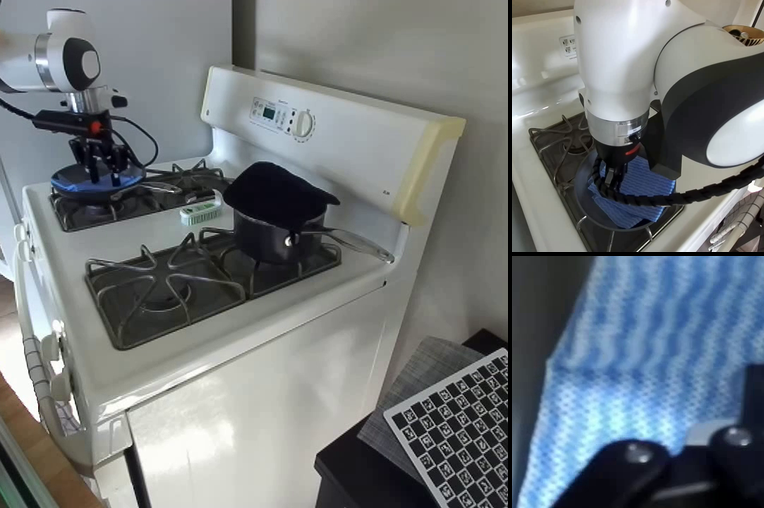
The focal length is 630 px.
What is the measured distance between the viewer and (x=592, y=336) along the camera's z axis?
0.523 feet

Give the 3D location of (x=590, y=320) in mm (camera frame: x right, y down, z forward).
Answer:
(-11, -15, 157)

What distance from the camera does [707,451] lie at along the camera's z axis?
12.2 centimetres

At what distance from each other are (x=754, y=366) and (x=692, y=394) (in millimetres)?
18

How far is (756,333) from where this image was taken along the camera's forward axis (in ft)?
0.51

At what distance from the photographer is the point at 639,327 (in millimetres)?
155

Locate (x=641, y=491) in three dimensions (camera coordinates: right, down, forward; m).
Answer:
(0.001, 0.018, 0.110)

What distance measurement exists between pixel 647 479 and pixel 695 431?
0.03m

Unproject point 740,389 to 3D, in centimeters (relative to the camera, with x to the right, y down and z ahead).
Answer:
(2.6, 0.2, 16.2)

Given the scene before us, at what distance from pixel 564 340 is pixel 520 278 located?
19mm

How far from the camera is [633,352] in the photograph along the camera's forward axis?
159 mm

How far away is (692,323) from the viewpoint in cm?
15.4

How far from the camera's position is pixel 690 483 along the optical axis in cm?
11.8

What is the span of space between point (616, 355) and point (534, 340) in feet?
0.08

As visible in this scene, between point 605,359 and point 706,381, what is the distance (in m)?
0.03

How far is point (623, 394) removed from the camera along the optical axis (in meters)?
0.17

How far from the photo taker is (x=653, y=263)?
0.15 meters

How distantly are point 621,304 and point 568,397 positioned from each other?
1.19 inches
